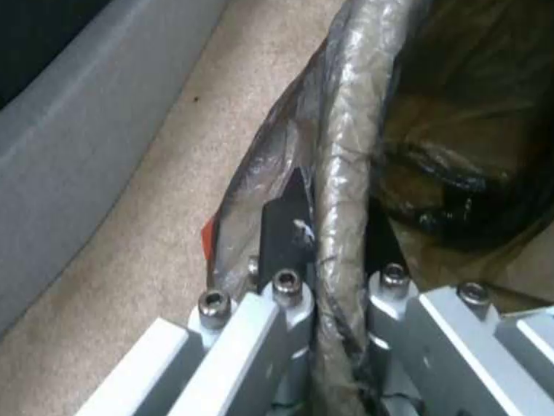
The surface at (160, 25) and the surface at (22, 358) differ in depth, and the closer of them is the surface at (22, 358).
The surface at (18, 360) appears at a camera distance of 45 cm.
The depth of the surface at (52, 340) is 46 cm.
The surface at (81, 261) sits 51 cm from the camera.
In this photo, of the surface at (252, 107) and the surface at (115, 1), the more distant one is the surface at (252, 107).
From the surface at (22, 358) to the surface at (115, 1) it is 37 cm.
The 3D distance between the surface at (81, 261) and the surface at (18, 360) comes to 12 cm.
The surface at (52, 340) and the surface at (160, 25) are 37 cm apart.
